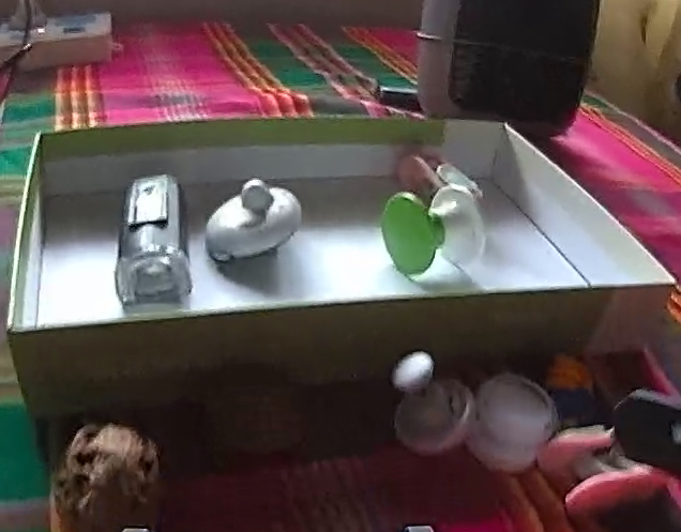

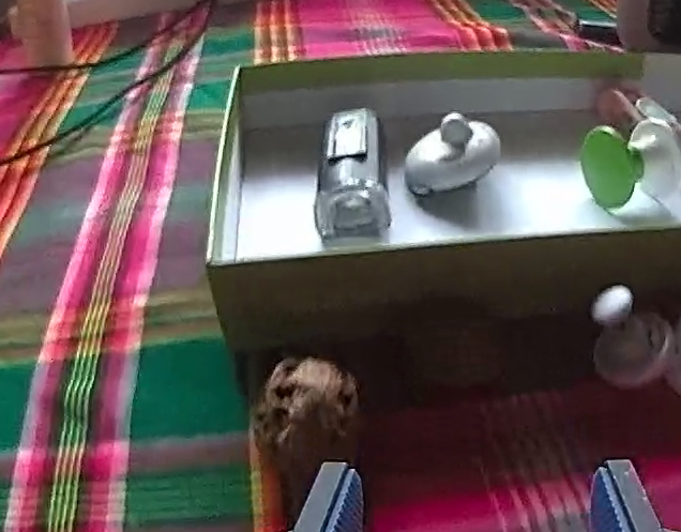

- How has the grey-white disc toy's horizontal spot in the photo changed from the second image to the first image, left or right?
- Left
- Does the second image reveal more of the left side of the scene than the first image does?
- Yes
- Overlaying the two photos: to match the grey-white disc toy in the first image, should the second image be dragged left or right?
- Left
